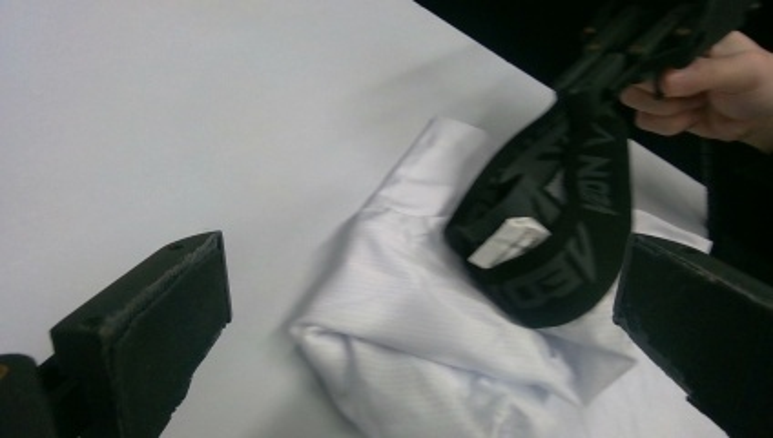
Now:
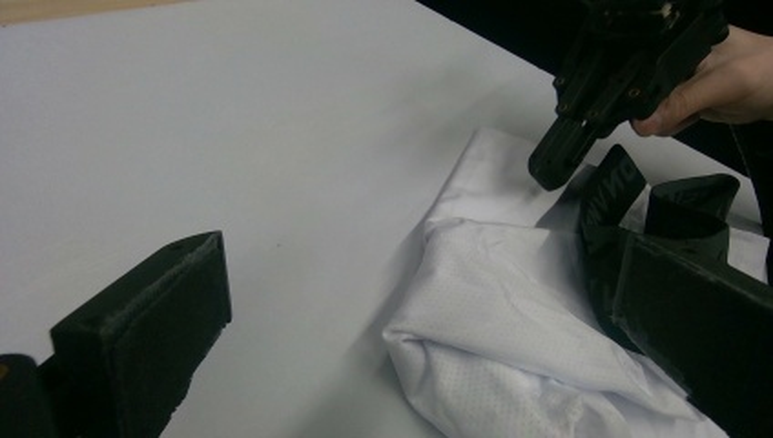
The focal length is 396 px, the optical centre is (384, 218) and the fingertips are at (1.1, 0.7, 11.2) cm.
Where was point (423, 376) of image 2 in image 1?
[346, 374]
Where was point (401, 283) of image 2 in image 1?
[324, 273]
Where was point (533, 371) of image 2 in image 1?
[462, 370]
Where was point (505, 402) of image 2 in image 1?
[431, 402]
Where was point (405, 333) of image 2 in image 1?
[314, 326]
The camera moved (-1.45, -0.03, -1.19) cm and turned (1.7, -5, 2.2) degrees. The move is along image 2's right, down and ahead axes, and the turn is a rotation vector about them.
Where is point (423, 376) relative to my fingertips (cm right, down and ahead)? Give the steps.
In image 1: (346, 374)
Lens distortion: small
Without the rotation = (346, 374) rotated by (-1.7, 5, -2.2) degrees = (387, 388)
Parallax in x = 387 − 423 = -36 px
Pixels from centre = 387 − 384 = 3 px
Depth = (focal length × move right − pixels from centre × move ahead) ÷ parallax = (396 × (-1.45) − 3 × (-1.19)) ÷ (-36) = (-574.2 − (-3.57)) ÷ (-36) = -570.63 ÷ (-36) = 15.9 cm
Right of the camera = (x − centre x) × depth ÷ focal length = (423 − 384) × 15.9 ÷ 396 = 1.6 cm
Down from the camera = (y − centre y) × depth ÷ focal length = (376 − 218) × 15.9 ÷ 396 = 6.3 cm
Offset = (right, down, depth) − fingertips = (1.6, 6.3, 15.9) − (1.1, 0.7, 11.2) = (0.5, 5.6, 4.7) cm
Is that point where the fingertips would close? no
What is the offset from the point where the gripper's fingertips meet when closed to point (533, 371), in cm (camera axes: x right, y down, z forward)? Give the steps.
In image 1: (462, 370)
Lens distortion: small
Without the rotation = (462, 370) rotated by (-1.7, 5, -2.2) degrees = (506, 383)
Parallax in x = 506 − 533 = -27 px
Pixels from centre = 506 − 384 = 122 px
Depth = (focal length × move right − pixels from centre × move ahead) ÷ parallax = (396 × (-1.45) − 122 × (-1.19)) ÷ (-27) = (-574.2 − (-145.18)) ÷ (-27) = -429.02 ÷ (-27) = 15.9 cm
Right of the camera = (x − centre x) × depth ÷ focal length = (533 − 384) × 15.9 ÷ 396 = 6.0 cm
Down from the camera = (y − centre y) × depth ÷ focal length = (371 − 218) × 15.9 ÷ 396 = 6.1 cm
Offset = (right, down, depth) − fingertips = (6.0, 6.1, 15.9) − (1.1, 0.7, 11.2) = (4.9, 5.4, 4.7) cm
Is that point where the fingertips would close? no
